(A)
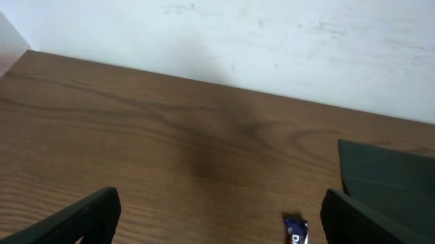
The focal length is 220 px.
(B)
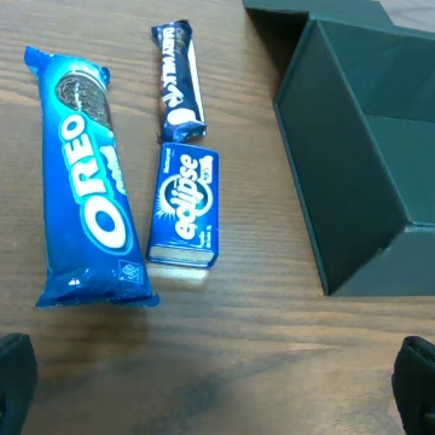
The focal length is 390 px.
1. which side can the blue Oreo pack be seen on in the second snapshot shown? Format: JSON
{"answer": "left"}
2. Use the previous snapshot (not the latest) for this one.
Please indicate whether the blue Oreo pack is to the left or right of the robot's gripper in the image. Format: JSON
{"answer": "right"}
